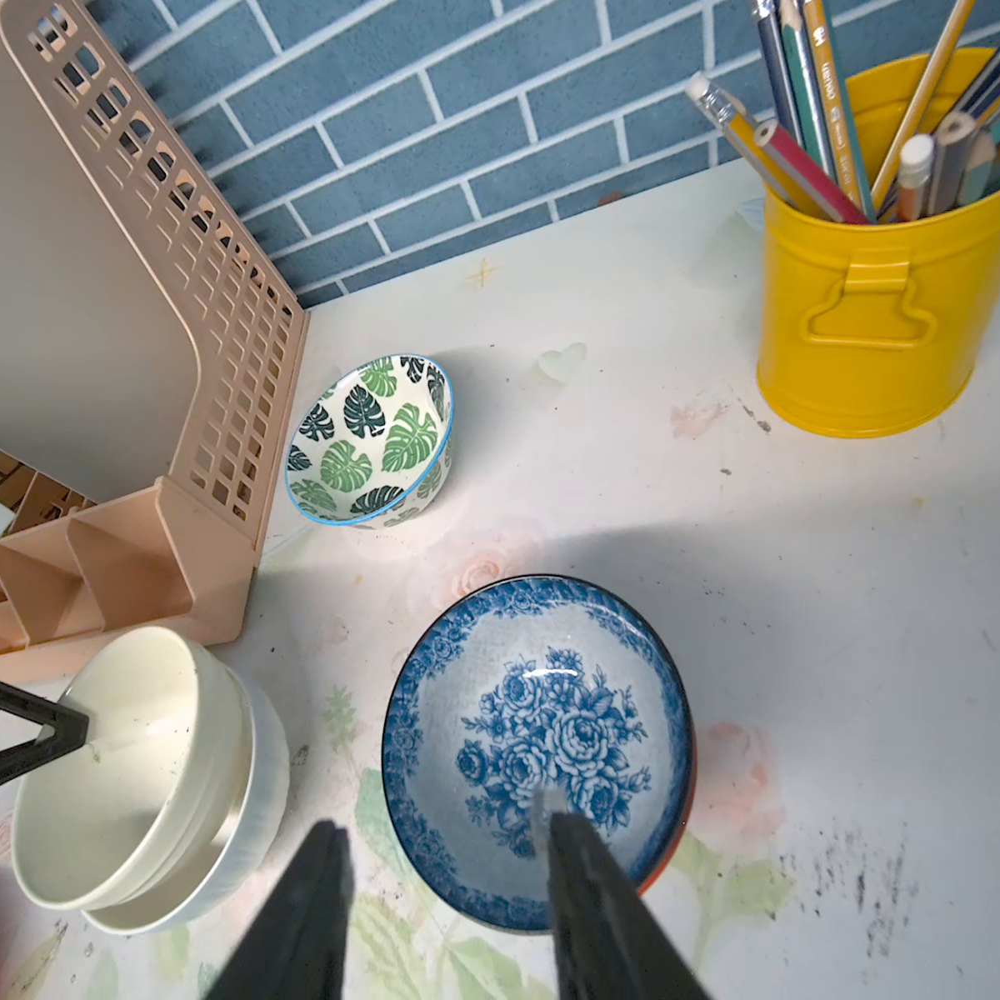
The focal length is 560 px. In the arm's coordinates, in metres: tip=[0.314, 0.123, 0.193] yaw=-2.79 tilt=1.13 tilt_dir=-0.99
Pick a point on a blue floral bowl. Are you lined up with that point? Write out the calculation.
Blue floral bowl: at (543, 735)
Spot straight below the gripper: (628, 900)
Offset right in the image ≈ -0.021 m
Offset up in the image ≈ 0.057 m
Image right, in the arm's axes = (cos(yaw), sin(yaw)) = (cos(-2.79), sin(-2.79)) = (-0.939, -0.344)
Image up, in the arm's axes = (-sin(yaw), cos(yaw)) = (0.344, -0.939)
Move = offset right × image right + offset up × image up = -0.021 × (-0.939, -0.344) + 0.057 × (0.344, -0.939) = (0.039, -0.046) m
New position = tip + move = (0.314, 0.123) + (0.039, -0.046) = (0.353, 0.077) m
Distance to move = √(0.039² + (-0.046)²) = 0.060 m
Lined up (within 0.02 m)? 0.060 ≥ 0.02, so no
